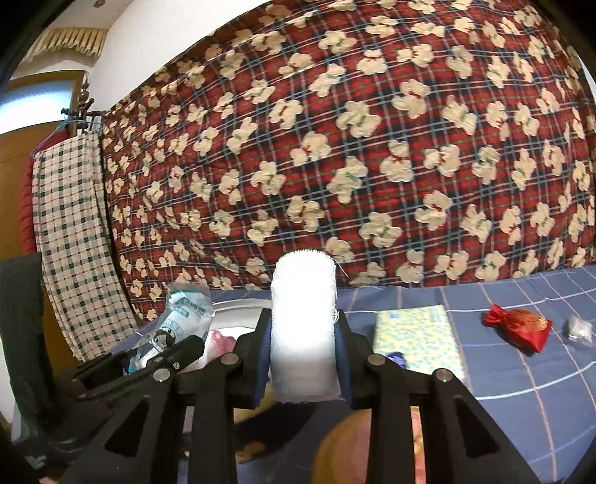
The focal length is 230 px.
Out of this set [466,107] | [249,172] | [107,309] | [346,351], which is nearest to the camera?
[346,351]

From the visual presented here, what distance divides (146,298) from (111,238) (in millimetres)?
325

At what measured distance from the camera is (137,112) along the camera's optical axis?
52.8 cm

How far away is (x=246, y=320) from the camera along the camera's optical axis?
38.5 centimetres

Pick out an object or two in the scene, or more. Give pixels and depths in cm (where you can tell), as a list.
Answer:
- checked cloth [71,238]
- swab bag [183,317]: 15.6 cm
- sheet [522,391]
- red satin drawstring pouch [518,328]
- white gauze roll [304,331]: 10.5 cm
- tissue pack [421,339]: 20.8 cm

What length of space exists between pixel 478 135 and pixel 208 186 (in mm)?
595

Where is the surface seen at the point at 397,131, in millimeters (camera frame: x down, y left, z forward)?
(-220, -170, 334)

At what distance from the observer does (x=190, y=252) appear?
64.2 cm

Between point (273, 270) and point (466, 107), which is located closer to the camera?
point (466, 107)

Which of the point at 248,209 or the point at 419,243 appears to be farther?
the point at 248,209

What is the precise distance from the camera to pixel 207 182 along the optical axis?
501 millimetres

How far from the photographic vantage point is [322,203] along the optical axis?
427mm

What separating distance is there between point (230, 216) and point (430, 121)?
46.8 cm

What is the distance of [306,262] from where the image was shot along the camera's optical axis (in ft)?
0.412

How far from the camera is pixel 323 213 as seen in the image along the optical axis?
43.5cm

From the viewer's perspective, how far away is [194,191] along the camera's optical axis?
1.716ft

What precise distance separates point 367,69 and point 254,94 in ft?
0.821

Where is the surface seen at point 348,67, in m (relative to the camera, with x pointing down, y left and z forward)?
(-0.367, -0.092, 0.323)
